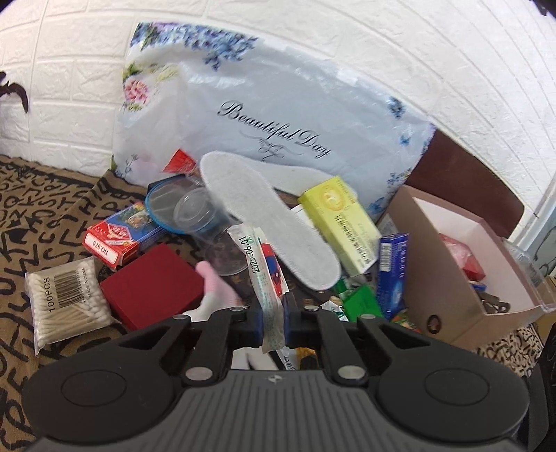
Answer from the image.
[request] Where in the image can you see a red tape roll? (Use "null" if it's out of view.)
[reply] null
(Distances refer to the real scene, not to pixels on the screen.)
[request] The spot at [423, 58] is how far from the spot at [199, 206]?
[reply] 41.8 cm
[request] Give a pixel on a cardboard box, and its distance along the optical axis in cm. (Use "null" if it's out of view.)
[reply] [448, 278], 27.0 cm
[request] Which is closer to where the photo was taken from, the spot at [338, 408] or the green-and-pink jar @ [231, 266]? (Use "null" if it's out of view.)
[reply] null
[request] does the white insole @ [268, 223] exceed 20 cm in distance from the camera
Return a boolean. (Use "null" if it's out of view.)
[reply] True
